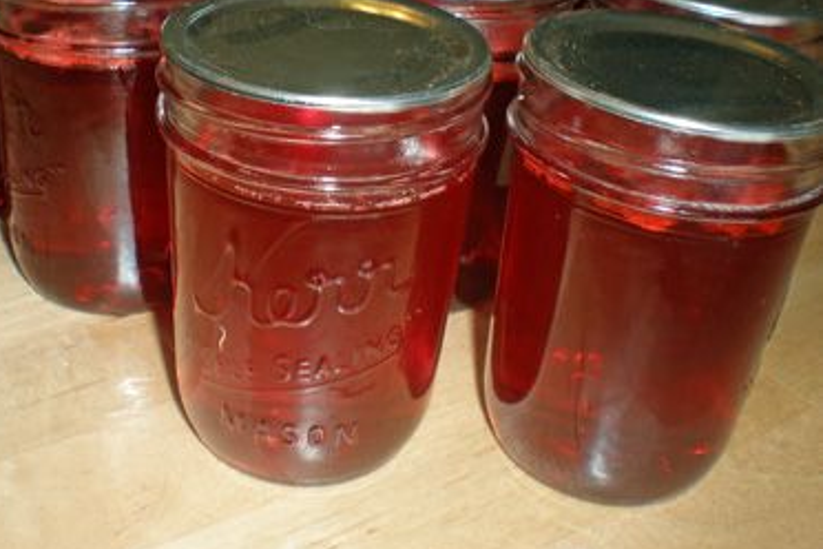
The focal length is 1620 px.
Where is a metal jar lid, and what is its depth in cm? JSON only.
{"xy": [326, 49], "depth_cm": 42.3}
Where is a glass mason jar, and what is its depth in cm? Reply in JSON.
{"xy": [315, 218], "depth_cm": 40.9}
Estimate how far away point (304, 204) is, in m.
0.407
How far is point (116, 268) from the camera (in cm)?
50.1
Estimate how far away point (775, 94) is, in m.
0.417
